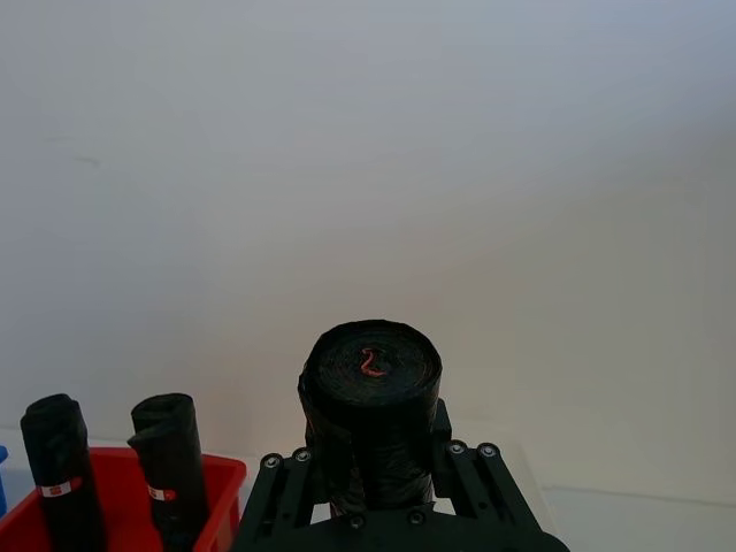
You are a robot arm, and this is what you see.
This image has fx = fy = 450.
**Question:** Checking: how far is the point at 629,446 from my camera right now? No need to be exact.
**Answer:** The point at 629,446 sits 49 centimetres from the camera.

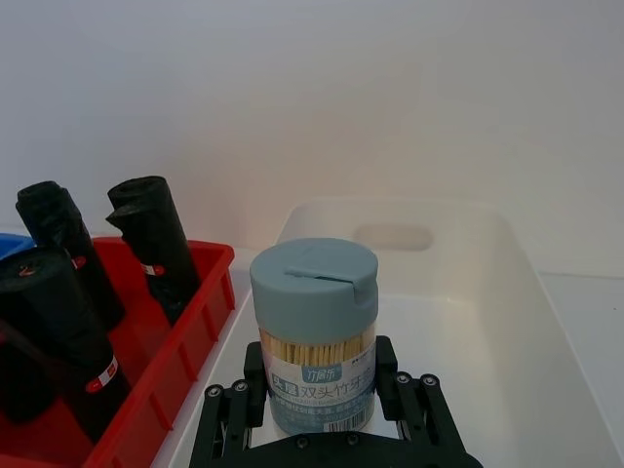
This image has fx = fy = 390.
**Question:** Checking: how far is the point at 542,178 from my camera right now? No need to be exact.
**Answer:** The point at 542,178 sits 38 centimetres from the camera.

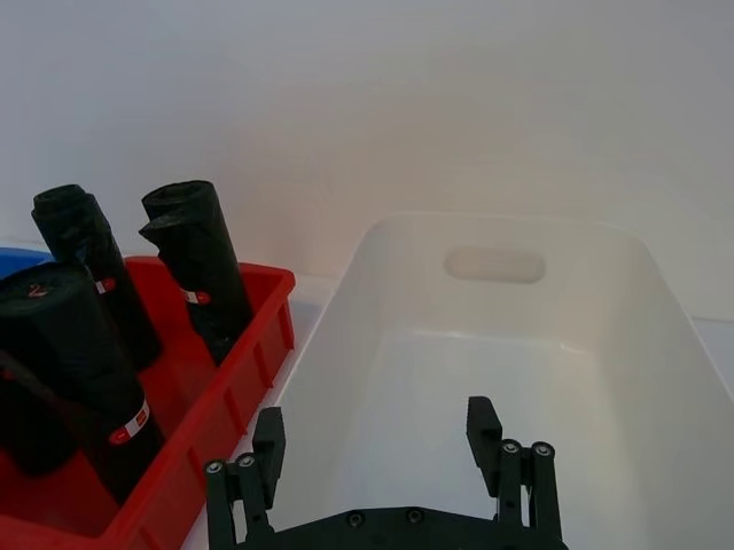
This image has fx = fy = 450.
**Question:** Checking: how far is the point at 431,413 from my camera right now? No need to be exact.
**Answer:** The point at 431,413 sits 34 centimetres from the camera.

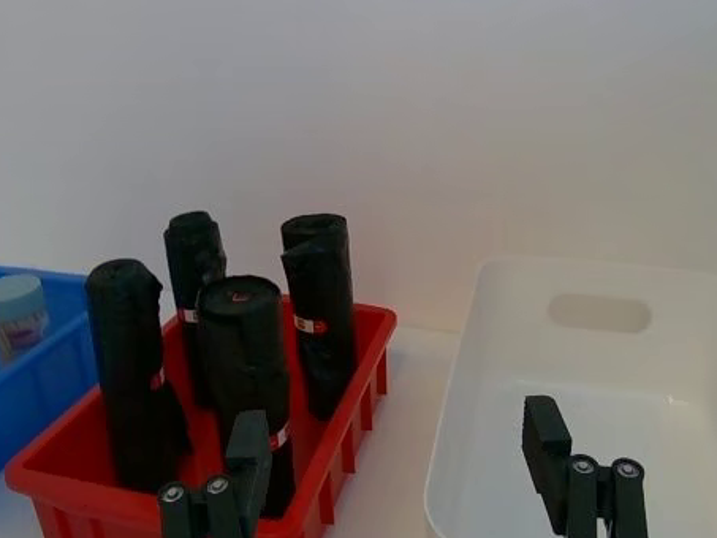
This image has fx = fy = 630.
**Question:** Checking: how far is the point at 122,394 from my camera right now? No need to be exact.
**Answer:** The point at 122,394 sits 39 centimetres from the camera.

